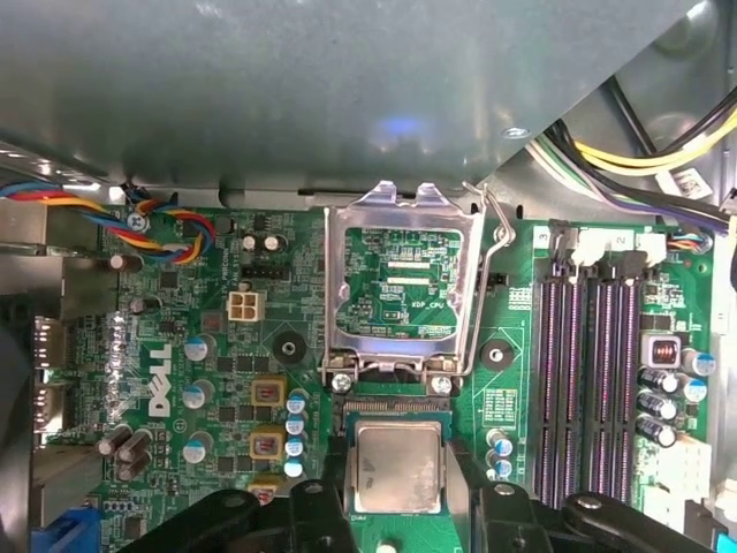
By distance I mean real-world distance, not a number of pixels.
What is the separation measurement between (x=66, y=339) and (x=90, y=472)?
0.155 ft

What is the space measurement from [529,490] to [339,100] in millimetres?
148

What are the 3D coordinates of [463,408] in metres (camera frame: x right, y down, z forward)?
(0.035, 0.046, 0.166)

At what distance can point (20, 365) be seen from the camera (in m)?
0.109

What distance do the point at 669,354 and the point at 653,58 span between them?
0.115 meters

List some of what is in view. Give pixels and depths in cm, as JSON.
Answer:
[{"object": "green motherboard", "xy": [232, 347], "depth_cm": 16.4}, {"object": "socket", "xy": [397, 289], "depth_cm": 16.5}]

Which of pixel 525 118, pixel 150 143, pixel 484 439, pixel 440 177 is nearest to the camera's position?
pixel 525 118

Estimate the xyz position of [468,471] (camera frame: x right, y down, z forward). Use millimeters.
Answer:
(28, 54, 129)

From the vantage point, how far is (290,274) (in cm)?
16.5

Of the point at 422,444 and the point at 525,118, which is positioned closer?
the point at 525,118

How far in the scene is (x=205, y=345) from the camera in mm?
156

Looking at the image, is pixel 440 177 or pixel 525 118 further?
pixel 440 177

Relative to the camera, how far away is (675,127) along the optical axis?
0.581 feet

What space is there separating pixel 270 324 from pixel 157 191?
68 mm

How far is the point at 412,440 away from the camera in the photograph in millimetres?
161

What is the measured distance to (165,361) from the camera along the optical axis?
0.538 feet

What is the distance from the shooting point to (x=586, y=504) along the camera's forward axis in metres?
0.106

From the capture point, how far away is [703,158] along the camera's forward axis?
0.584 feet
